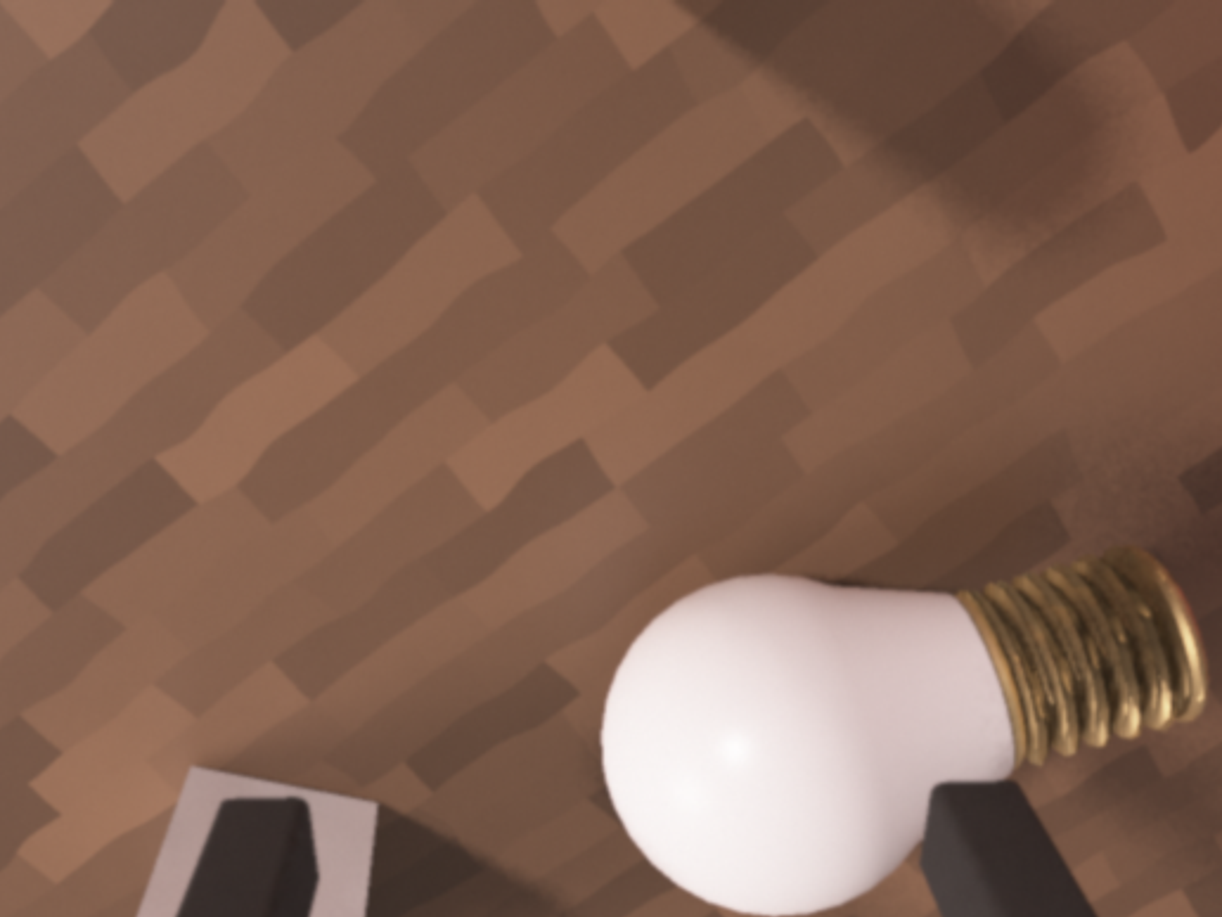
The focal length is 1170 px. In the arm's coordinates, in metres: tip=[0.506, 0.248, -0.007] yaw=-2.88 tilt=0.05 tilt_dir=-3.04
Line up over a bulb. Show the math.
Bulb: pixel (872, 707)
Going straight down, the gripper lands at: (575, 575)
Error right in the image ≈ 0.033 m
Error up in the image ≈ 0.000 m
Image right, in the arm's axes = (cos(yaw), sin(yaw)) = (cos(-2.88), sin(-2.88)) = (-0.966, -0.259)
Image up, in the arm's axes = (-sin(yaw), cos(yaw)) = (0.259, -0.966)
Move = error right · image right + error up · image up = 0.033 · (-0.966, -0.259) + 0.000 · (0.259, -0.966) = (-0.032, -0.009) m
Target = tip + move = (0.506, 0.248) + (-0.032, -0.009) = (0.474, 0.239) m
Distance to move = √((-0.032)² + (-0.009)²) = 0.033 m
Lined up before the move (within 0.02 m)? 0.033 ≥ 0.02, so no
